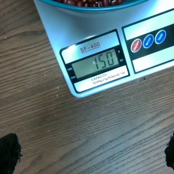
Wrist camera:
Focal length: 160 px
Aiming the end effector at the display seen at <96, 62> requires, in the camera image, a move up.
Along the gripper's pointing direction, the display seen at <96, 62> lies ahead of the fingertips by 4.1 in.
